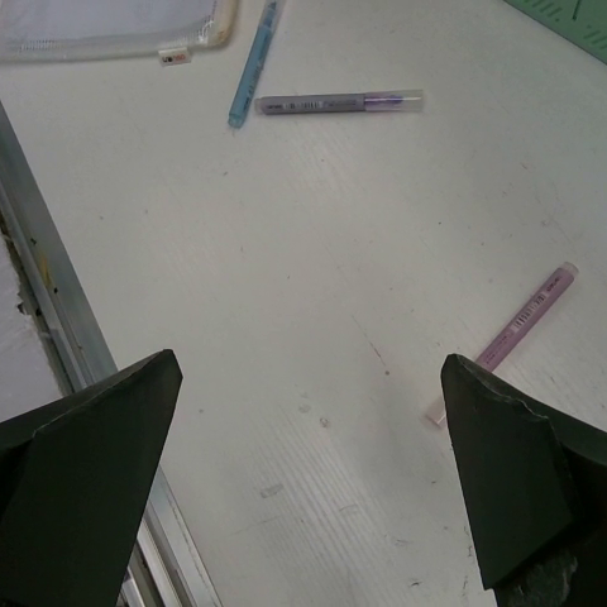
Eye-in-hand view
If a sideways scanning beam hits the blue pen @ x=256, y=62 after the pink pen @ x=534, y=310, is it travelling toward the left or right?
left
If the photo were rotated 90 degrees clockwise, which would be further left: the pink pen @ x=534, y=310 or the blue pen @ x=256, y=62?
the pink pen
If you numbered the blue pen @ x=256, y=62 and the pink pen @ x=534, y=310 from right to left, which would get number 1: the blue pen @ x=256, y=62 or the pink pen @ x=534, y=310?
the pink pen
